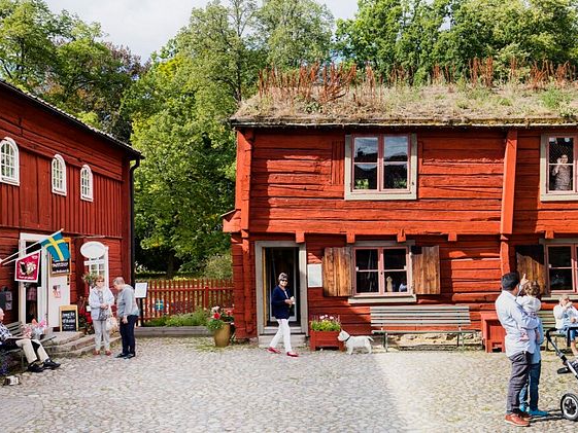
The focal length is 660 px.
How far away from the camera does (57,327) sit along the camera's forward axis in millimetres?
16303

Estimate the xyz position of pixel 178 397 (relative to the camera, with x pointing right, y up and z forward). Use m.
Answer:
(-1.71, -2.82, 10.32)

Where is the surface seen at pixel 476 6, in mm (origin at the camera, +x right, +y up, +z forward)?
(9690, 10862, 33773)

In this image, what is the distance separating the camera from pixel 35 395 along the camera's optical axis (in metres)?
10.7

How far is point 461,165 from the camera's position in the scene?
1579 cm

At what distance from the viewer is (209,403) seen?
9.87 metres

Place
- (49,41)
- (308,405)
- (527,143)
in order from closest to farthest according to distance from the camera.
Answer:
(308,405) → (527,143) → (49,41)

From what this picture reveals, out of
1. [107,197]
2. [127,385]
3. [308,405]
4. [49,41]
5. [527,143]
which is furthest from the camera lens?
[49,41]

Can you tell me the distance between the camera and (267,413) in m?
9.21

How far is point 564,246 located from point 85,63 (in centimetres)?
2574

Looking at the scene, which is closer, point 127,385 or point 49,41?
point 127,385

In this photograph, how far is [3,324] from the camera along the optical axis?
1398cm

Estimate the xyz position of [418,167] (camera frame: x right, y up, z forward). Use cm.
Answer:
(312, 119, 1575)

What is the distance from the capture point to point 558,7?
1310 inches

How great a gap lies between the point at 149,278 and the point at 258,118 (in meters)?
25.5

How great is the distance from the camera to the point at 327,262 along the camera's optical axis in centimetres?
1560

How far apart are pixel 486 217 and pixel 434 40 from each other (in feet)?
66.2

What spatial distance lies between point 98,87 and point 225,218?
21.5 metres

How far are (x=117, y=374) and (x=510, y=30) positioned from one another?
90.6 feet

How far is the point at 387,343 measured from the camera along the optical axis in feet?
51.0

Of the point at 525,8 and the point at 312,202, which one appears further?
the point at 525,8

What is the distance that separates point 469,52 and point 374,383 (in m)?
26.1
